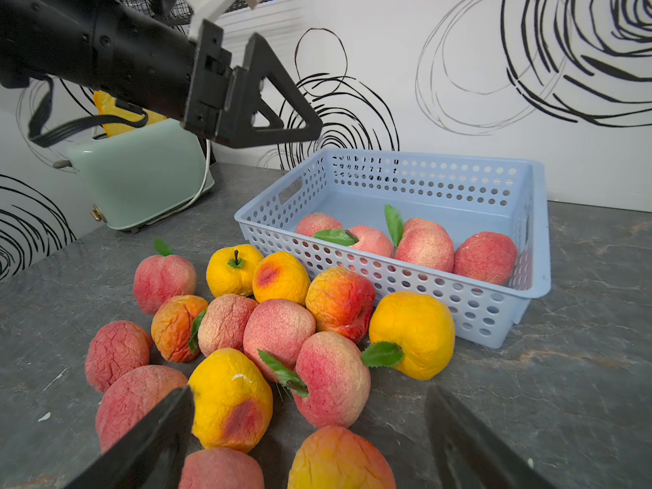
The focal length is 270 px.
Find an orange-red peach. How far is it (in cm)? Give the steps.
Pixel: (338, 459)
Opposite edges: (295, 457), (384, 457)
Span in pixels = 384 − 295 = 89 px
Actual span ≈ 5.6 cm
Distance = focal length × actual span / span in pixels = 270 × 5.6 / 89 = 17.0 cm
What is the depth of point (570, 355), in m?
0.250
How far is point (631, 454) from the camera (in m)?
0.193
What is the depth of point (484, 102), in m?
0.456
